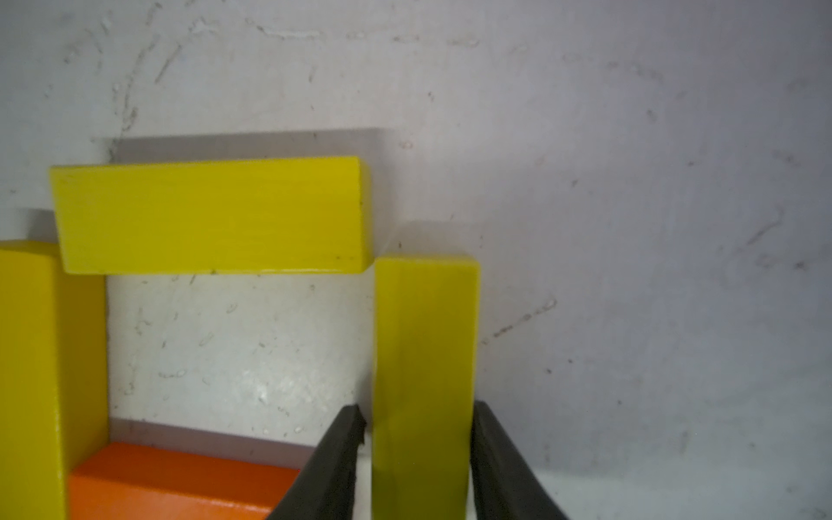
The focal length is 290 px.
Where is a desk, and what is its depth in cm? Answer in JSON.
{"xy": [631, 226], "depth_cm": 8.7}
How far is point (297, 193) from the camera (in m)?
0.077
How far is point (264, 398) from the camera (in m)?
0.100
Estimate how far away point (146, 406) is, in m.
0.103
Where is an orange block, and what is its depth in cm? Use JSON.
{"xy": [180, 482], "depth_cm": 9.4}
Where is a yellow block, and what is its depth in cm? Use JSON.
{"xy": [425, 343], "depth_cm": 7.8}
